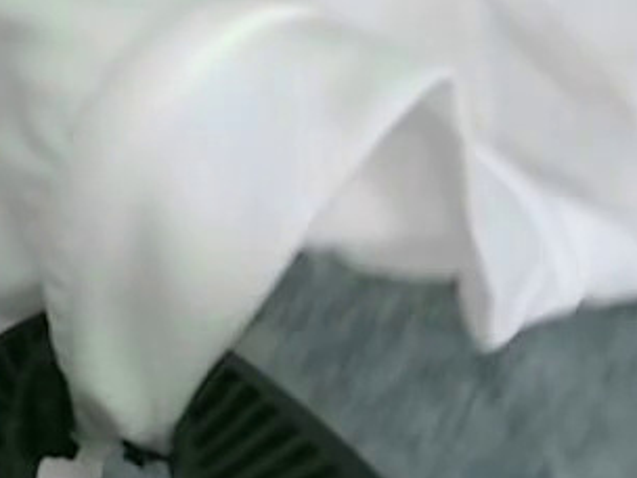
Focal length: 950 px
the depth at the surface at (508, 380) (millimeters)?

189

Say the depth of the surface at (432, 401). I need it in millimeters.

188

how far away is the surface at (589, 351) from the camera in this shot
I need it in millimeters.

191

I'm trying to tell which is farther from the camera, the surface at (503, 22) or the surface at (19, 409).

surface at (503, 22)

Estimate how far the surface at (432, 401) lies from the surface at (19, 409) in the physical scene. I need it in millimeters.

98

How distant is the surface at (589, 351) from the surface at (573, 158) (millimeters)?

37

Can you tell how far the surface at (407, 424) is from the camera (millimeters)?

187

